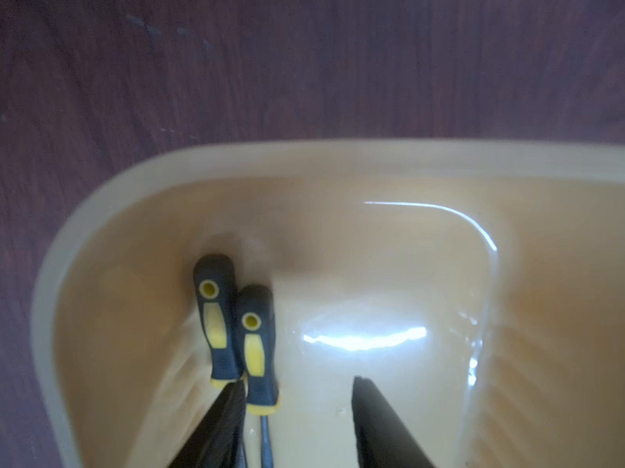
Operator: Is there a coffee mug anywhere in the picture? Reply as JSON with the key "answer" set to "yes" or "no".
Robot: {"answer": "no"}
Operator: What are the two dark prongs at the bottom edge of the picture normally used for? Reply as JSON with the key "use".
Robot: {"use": "gripping and picking up objects"}
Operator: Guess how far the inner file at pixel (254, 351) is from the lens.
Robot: 0.12 meters.
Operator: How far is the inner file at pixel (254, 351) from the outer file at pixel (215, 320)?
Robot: 0.02 meters.
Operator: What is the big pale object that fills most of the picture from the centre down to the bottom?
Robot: It is a cream-coloured plastic tub with rounded corners.
